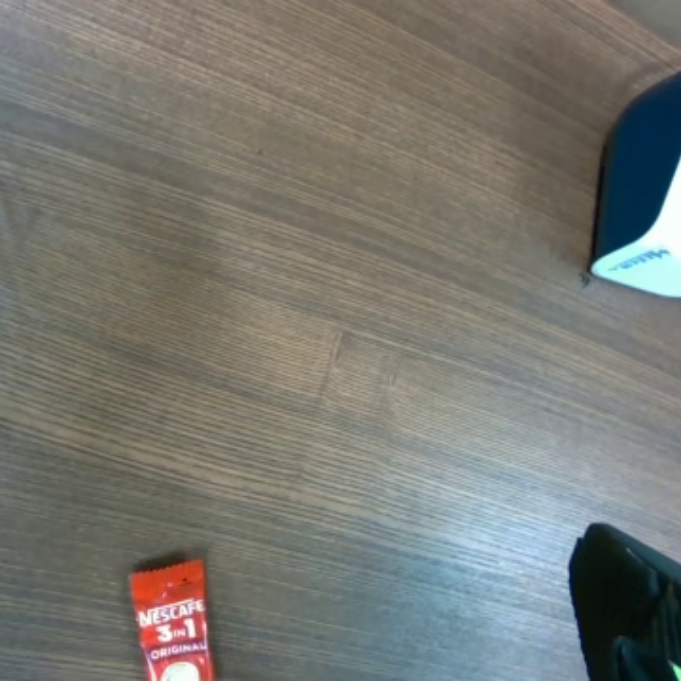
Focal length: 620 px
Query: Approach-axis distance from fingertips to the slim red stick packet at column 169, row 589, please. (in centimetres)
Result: Depth-wise, along the approach, the slim red stick packet at column 169, row 589 lies in front of the fingers by 13.4 cm.
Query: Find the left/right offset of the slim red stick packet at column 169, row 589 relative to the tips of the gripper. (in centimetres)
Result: The lateral move that lines the hand up with the slim red stick packet at column 169, row 589 is 4.7 cm left.
